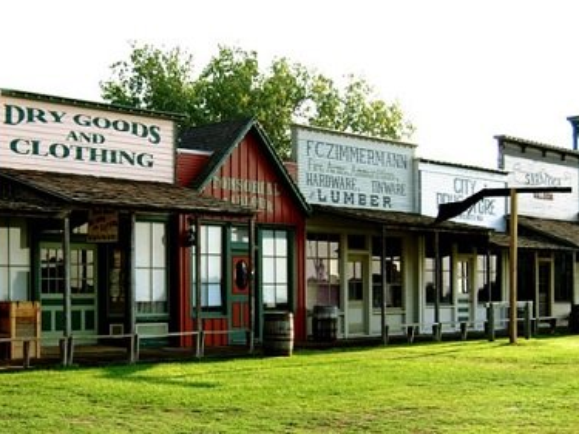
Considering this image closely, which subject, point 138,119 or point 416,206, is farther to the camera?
point 416,206

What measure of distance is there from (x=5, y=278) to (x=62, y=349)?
2.05 meters

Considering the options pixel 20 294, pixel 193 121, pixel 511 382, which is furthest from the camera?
pixel 193 121

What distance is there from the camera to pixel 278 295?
2244cm

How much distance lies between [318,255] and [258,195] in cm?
251

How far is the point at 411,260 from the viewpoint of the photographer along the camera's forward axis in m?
26.0

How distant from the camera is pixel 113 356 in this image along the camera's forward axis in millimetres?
17672

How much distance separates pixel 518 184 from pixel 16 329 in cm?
1642

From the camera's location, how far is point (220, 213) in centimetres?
1784

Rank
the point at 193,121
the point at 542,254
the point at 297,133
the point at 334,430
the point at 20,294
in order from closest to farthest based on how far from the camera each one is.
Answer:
the point at 334,430, the point at 20,294, the point at 297,133, the point at 542,254, the point at 193,121

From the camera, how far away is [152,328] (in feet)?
65.5

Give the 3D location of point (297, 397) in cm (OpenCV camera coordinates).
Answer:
(8, 197, 1308)

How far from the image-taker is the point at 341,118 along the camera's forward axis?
59.6 m

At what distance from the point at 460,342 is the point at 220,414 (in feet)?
41.2

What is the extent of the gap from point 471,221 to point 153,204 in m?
12.4

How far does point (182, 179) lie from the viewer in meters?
20.4

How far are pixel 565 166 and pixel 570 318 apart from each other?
5413 millimetres

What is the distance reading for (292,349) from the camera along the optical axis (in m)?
19.4

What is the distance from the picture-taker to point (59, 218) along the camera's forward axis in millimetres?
16547

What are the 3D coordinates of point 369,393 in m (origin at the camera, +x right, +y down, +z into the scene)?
(0.91, 2.00, 13.65)

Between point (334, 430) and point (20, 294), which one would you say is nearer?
point (334, 430)

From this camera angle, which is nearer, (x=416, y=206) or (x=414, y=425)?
(x=414, y=425)

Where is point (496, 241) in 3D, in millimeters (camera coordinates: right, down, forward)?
(4524, 540, 26394)
